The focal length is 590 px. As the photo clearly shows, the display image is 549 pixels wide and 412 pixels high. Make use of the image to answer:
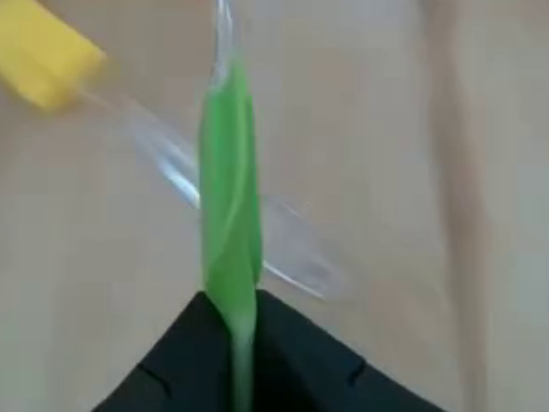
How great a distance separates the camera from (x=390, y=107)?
20.5 cm

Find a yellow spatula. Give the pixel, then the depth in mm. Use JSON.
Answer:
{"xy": [33, 50], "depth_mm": 211}

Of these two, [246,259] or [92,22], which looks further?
[92,22]

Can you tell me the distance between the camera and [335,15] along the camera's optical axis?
0.225 meters

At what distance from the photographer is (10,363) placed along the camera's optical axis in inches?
6.25

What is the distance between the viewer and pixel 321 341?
0.085 meters

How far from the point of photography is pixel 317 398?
0.068 meters

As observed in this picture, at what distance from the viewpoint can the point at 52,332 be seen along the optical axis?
0.164 metres

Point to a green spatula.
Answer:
[231,211]

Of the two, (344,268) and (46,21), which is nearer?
(344,268)

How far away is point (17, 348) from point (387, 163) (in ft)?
0.410

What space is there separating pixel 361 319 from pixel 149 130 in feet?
0.303

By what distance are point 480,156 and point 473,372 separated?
0.068 m

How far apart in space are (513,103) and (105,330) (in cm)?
14.7

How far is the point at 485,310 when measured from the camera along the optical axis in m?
0.171

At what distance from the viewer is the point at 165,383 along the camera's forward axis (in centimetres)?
6.9

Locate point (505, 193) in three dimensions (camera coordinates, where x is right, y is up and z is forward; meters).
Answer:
(0.067, 0.004, 0.189)

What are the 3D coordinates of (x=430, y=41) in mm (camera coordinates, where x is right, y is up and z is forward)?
(53, 57, 219)
